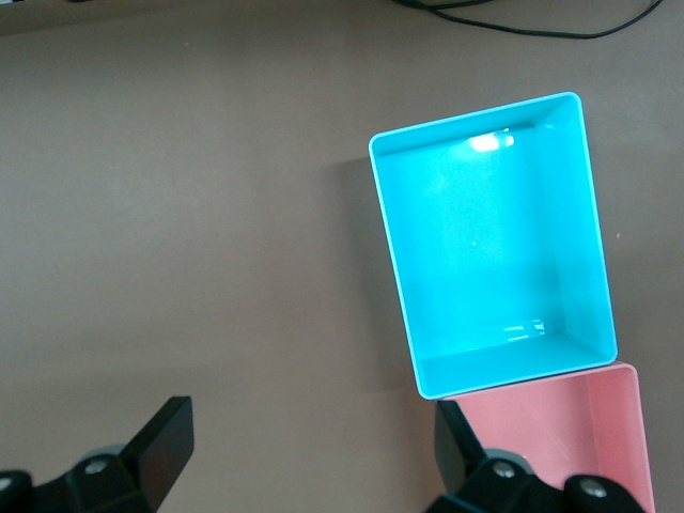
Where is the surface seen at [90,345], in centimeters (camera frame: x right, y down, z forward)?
(-37.7, 13.0, 60.8)

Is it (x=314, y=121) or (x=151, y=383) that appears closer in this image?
(x=314, y=121)

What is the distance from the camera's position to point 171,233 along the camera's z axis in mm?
588

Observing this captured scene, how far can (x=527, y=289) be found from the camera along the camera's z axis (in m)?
0.581

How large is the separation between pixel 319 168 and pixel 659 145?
1.526 feet

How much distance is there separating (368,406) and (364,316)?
13.4cm

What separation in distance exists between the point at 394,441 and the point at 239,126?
50.5 cm

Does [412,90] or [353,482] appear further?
[353,482]

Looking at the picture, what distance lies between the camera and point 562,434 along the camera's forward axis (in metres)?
0.595

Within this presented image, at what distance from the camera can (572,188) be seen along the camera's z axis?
502 mm

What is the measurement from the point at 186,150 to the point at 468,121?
37.8 cm

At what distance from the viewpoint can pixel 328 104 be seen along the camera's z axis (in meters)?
0.564

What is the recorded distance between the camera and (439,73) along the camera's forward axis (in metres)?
0.556

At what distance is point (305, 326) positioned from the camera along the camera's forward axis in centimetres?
59.6

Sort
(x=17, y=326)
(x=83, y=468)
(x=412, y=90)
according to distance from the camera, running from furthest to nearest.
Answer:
(x=17, y=326) > (x=412, y=90) > (x=83, y=468)

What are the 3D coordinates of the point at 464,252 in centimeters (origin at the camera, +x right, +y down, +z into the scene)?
(16.7, -0.8, 57.8)

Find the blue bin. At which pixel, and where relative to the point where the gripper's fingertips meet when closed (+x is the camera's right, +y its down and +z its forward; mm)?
[487,258], offset (211, -60, 414)

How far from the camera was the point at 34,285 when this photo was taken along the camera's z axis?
1.972 ft
